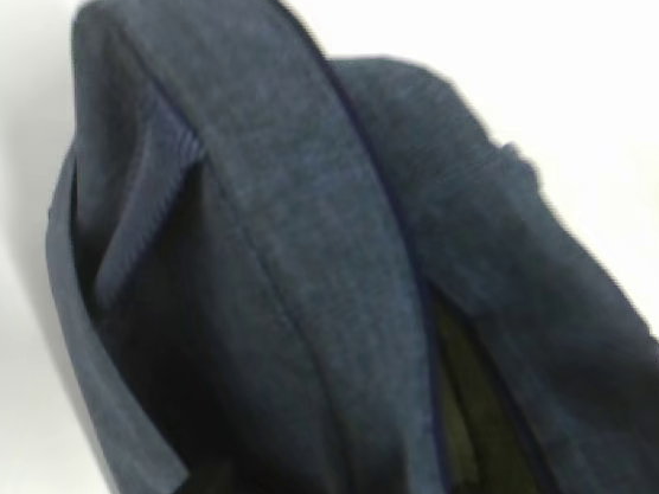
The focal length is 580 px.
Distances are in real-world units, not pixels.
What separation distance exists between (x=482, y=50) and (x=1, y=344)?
379 millimetres

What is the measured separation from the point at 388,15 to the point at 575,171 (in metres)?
0.192

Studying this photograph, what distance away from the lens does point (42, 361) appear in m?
0.294

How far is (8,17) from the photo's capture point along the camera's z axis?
320 millimetres

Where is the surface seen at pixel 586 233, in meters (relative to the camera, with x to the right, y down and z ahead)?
(0.199, -0.010, 0.454)

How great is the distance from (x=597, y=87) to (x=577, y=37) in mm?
46

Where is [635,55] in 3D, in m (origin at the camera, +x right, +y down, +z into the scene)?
(0.276, -0.173, 0.521)

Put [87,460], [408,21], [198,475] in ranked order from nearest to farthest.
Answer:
[198,475]
[87,460]
[408,21]

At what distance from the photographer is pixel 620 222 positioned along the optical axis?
0.472 meters

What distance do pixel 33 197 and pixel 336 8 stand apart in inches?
9.11

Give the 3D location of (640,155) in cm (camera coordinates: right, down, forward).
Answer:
(26.5, -7.8, 49.7)

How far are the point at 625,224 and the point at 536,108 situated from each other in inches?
4.70

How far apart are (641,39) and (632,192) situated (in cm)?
15.6

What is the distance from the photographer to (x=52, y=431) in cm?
29.0

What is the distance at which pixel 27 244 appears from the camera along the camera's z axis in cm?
30.1

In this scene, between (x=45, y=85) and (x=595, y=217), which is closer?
(x=45, y=85)

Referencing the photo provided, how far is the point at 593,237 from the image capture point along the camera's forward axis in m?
0.457

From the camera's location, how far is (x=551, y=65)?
475 mm

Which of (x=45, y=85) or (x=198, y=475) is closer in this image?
(x=198, y=475)

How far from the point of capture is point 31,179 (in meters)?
0.308

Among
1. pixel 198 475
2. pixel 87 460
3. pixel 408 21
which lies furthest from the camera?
pixel 408 21

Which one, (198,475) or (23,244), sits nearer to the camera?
(198,475)

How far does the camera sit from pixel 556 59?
1.571 ft
